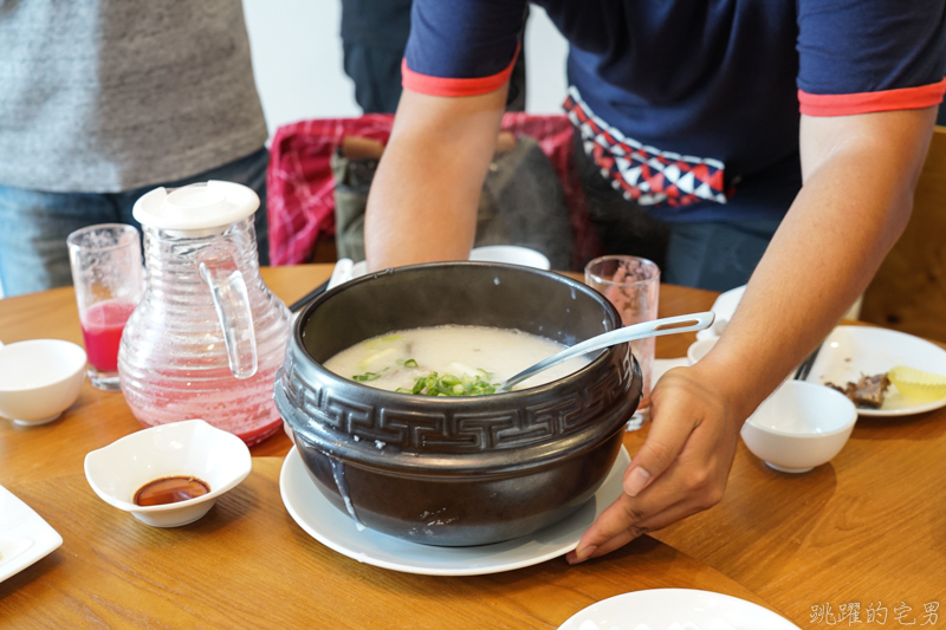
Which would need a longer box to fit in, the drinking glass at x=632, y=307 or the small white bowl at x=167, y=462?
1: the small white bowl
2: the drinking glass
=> 2
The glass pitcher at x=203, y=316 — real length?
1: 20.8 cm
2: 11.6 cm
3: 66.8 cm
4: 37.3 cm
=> 1
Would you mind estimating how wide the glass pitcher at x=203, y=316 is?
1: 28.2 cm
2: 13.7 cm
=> 2
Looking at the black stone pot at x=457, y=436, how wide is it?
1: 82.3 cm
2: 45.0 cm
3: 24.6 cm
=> 3
